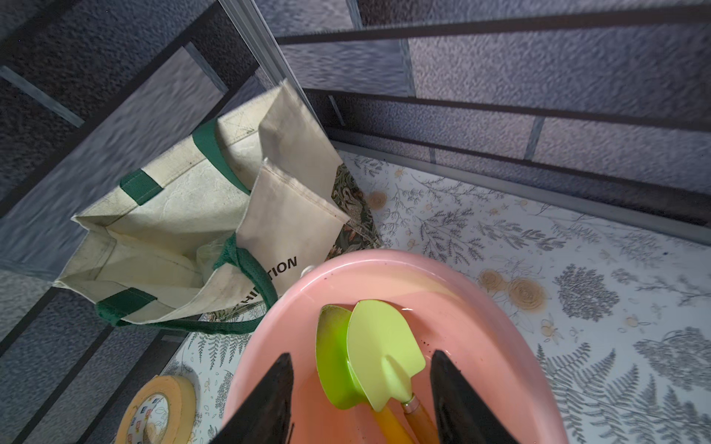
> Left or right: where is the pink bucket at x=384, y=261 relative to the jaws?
right
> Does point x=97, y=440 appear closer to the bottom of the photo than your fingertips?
yes
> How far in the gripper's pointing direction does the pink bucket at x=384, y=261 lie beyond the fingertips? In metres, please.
0.095 m
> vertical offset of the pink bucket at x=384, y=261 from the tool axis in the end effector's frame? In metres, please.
down: 0.020 m
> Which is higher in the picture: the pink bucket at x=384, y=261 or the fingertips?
the pink bucket at x=384, y=261
